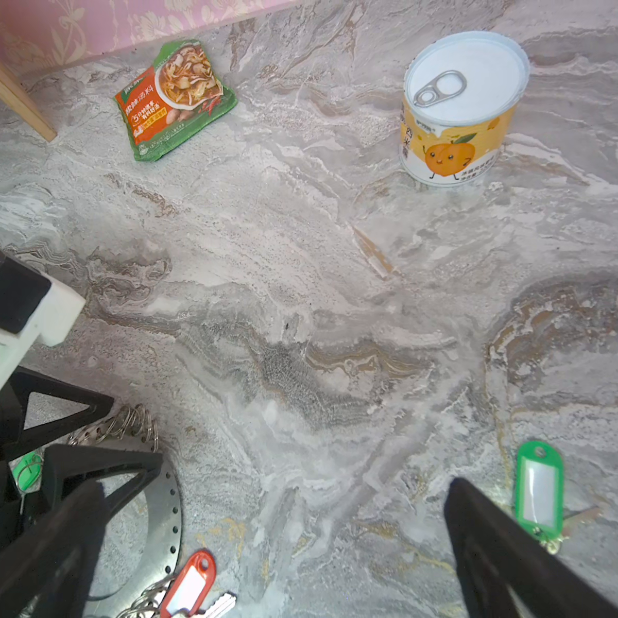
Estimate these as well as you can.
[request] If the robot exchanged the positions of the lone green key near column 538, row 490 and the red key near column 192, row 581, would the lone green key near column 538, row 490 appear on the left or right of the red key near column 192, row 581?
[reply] left
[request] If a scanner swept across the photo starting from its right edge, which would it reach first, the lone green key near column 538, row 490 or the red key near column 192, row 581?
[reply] the lone green key
